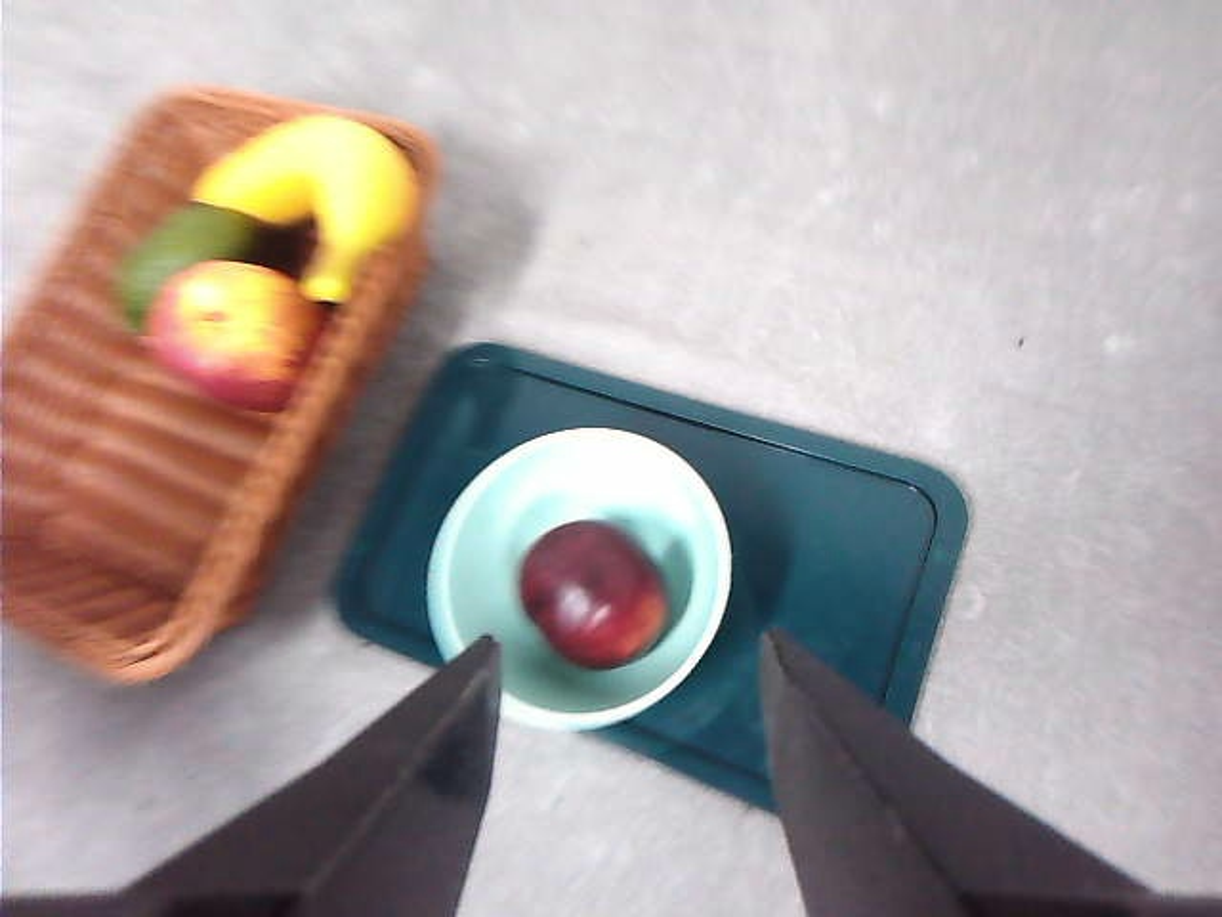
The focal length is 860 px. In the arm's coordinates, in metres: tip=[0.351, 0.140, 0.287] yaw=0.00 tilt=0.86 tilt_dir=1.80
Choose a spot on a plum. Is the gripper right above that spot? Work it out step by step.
Plum: at (594, 595)
Where the gripper would land: (782, 805)
Gap right in the picture: about -0.061 m
Gap up in the picture: about 0.071 m
Picture right, in the arm's axes = (cos(yaw), sin(yaw)) = (cos(0.00), sin(0.00)) = (1.000, 0.000)
Picture up, in the arm's axes = (-sin(yaw), cos(yaw)) = (0.000, 1.000)
Move = gap right * picture right + gap up * picture up = -0.061 * (1.000, 0.000) + 0.071 * (0.000, 1.000) = (-0.061, 0.071) m
Goal = tip + move = (0.351, 0.140) + (-0.061, 0.071) = (0.290, 0.211) m
Length of the move = sqrt((-0.061)^2 + 0.071^2) = 0.094 m
Lined up (within 0.02 m)? 0.094 >= 0.02, so no
